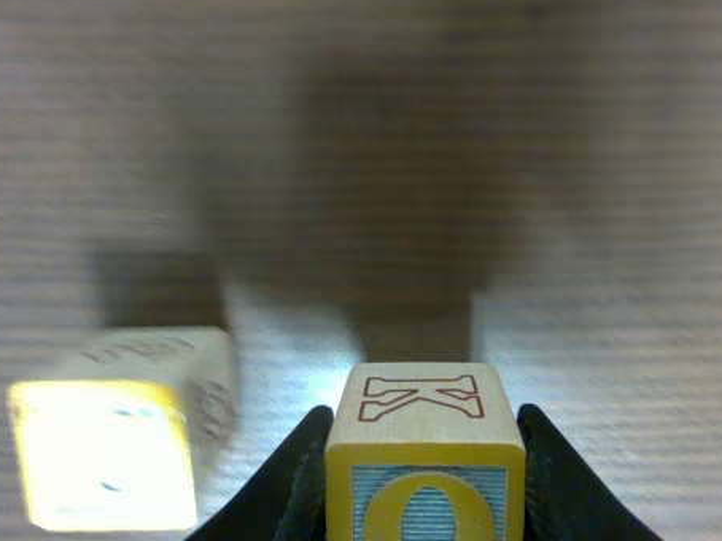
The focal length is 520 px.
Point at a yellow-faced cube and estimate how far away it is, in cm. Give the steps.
Location: (426, 454)
Edges: (326, 451), (524, 451)
Span in the image = 524 - 326 = 198 px
Actual span: about 2.8 cm
Distance = focal length * actual span / span in the image = 520 * 2.8 / 198 = 7.4 cm
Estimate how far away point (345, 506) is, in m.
0.07
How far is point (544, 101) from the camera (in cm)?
11.5
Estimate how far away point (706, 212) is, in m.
0.12
